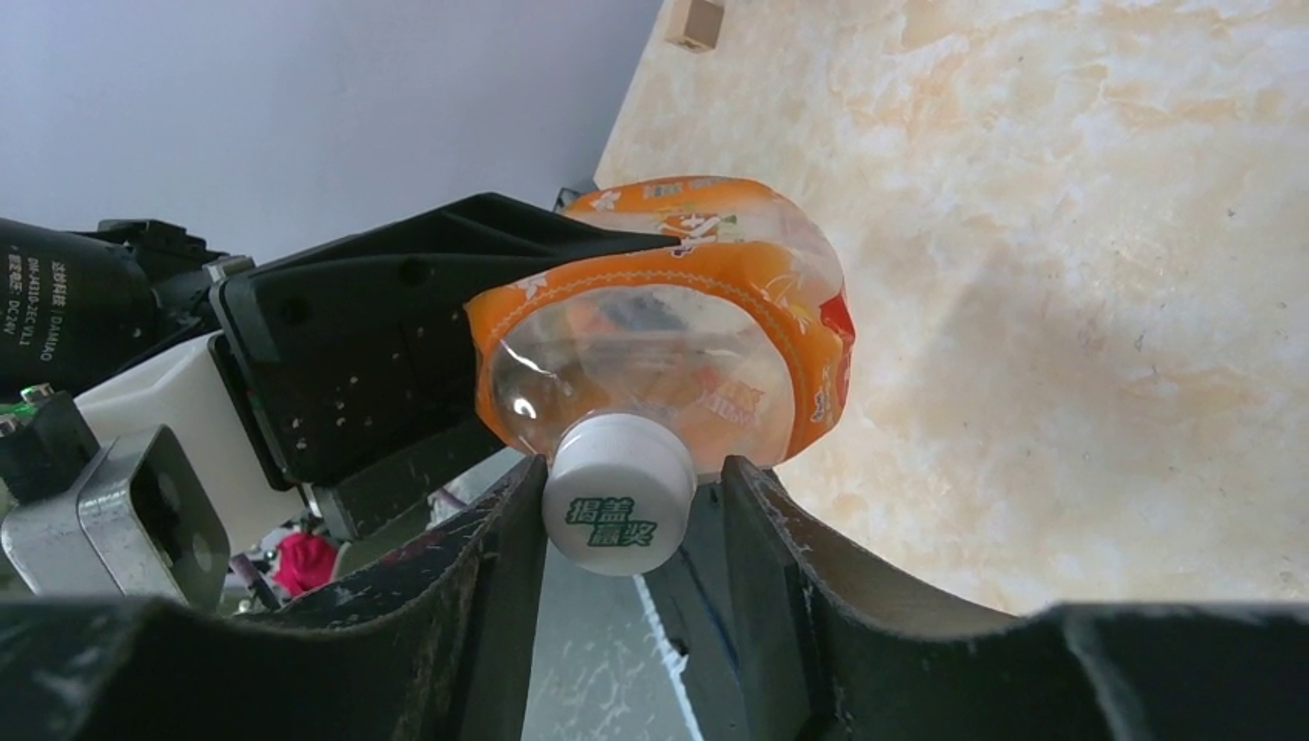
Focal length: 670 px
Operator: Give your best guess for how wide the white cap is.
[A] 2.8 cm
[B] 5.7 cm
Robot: A
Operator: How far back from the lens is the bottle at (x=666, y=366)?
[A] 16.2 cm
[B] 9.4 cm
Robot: A
